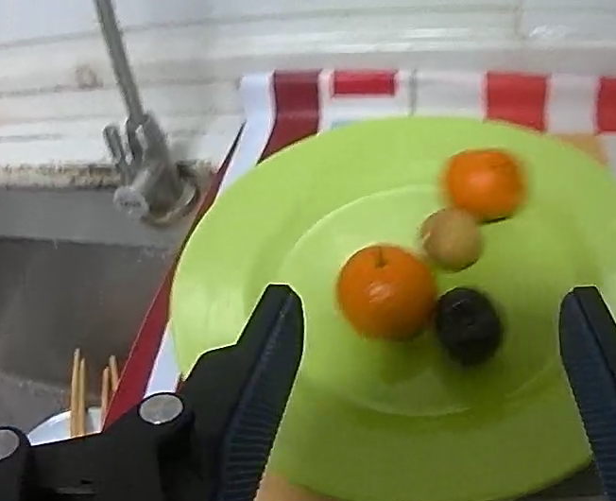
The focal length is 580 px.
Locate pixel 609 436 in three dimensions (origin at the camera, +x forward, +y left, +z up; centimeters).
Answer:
(8.0, -4.6, -3.2)

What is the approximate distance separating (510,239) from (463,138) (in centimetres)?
6.9

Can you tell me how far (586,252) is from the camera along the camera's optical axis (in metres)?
0.246

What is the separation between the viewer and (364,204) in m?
0.297

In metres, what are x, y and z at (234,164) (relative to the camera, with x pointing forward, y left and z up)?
(0.355, 0.046, 0.052)

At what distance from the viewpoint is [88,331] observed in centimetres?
30.3

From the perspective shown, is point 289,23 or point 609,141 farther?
point 289,23

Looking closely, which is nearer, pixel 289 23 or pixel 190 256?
pixel 190 256

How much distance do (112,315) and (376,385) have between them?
157 mm

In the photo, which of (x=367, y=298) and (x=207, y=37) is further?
(x=207, y=37)

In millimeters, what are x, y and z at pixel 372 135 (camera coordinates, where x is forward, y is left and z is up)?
(316, -35, 63)

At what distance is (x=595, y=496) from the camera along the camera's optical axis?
17.9 centimetres

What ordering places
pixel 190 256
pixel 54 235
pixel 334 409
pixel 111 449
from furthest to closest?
pixel 54 235
pixel 190 256
pixel 334 409
pixel 111 449

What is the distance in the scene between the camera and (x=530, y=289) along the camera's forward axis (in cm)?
24.4

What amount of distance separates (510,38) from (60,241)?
316 mm

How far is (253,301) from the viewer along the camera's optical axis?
262 millimetres

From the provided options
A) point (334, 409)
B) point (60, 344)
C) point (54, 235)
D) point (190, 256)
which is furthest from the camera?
point (54, 235)

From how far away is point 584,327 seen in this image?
0.098 m

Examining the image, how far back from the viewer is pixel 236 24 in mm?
363

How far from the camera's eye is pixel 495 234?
0.887 ft

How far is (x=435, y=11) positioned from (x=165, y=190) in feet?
0.654

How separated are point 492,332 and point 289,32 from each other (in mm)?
243

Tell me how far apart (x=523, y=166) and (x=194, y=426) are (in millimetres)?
249
